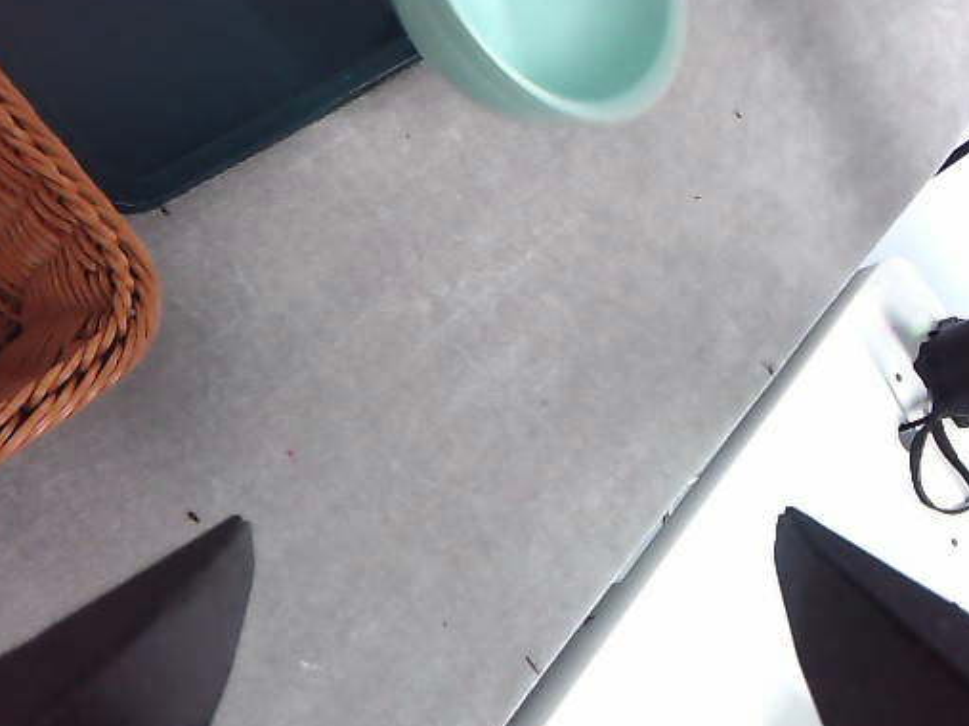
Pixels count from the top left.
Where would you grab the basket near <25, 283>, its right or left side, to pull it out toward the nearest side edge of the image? left
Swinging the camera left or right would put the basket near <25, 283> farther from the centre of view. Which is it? right
